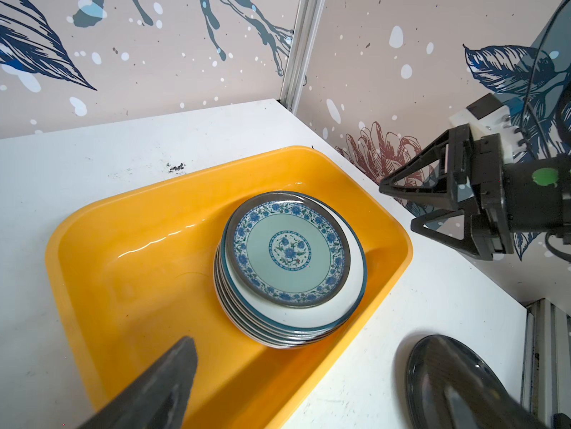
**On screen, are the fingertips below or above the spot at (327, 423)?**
above

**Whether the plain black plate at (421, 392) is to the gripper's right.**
yes

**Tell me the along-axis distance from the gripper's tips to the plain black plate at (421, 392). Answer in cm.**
9.5 cm

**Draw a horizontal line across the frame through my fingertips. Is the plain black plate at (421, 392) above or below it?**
below

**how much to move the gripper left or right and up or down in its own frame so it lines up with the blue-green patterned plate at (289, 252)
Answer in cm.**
2.5 cm to the left, then 8.9 cm down

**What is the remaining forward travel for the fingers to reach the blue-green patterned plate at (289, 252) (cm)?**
18.0 cm

